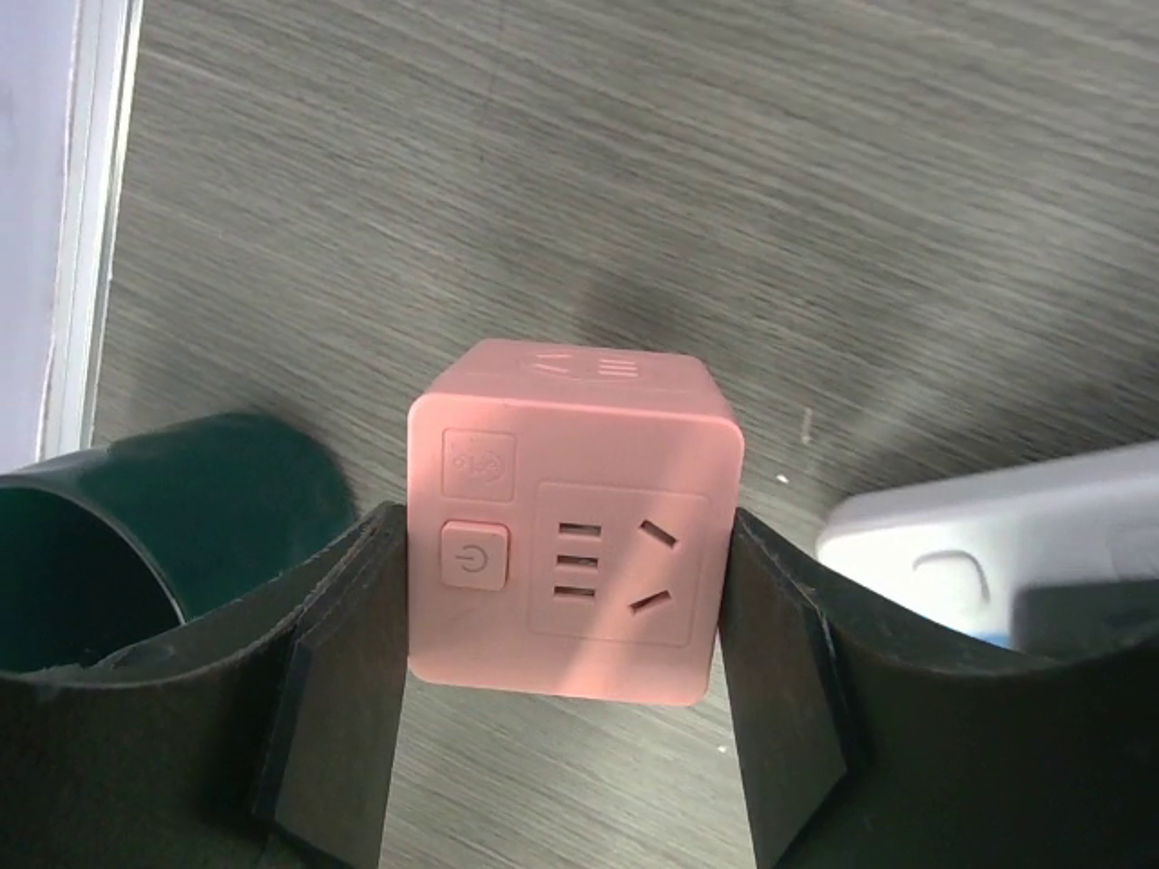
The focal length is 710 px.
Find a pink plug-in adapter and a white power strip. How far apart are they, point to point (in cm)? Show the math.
Pink plug-in adapter: pixel (573, 471), depth ≈ 12.0 cm
White power strip: pixel (967, 547), depth ≈ 17.2 cm
Gap in the image plane ≈ 9.8 cm
Depth gap = 17.2 − 12.0 = 5.2 cm
Straight-line distance = √(gap in the image plane² + depth gap²) = √(9.8² + 5.2²) = 11.1 cm
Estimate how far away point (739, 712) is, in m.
0.12
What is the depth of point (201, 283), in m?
0.25
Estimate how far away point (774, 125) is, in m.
0.19
